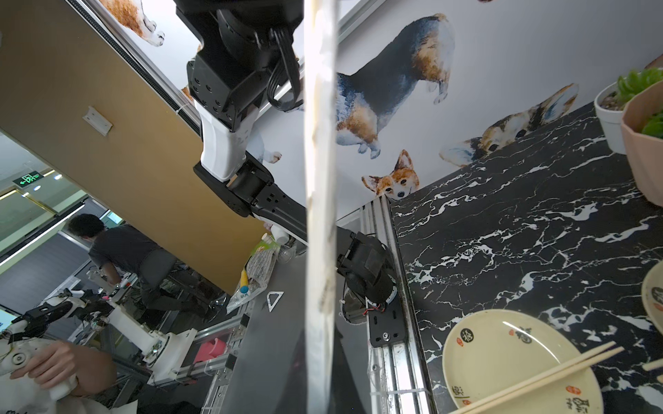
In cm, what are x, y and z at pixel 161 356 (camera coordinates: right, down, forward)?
(-51.6, 44.2, 74.8)

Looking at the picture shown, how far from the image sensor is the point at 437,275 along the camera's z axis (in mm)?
445

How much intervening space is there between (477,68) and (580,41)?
0.183 m

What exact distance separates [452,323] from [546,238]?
0.640 feet

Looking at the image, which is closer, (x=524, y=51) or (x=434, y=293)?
(x=434, y=293)

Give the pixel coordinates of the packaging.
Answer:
(319, 180)

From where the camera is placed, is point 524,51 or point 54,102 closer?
point 524,51

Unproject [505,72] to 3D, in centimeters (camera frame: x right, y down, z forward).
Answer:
(39.9, -27.7, 50.1)

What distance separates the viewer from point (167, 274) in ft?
7.520

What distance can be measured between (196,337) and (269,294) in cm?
33.3

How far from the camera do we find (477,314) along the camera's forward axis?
347 mm

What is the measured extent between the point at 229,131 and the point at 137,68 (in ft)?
1.631

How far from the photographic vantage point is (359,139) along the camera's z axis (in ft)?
2.037

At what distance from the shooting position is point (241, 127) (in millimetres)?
242

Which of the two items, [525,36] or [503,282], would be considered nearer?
[503,282]

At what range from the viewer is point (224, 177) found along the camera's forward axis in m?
0.353

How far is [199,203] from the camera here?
96.1 centimetres

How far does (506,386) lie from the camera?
28.9 cm
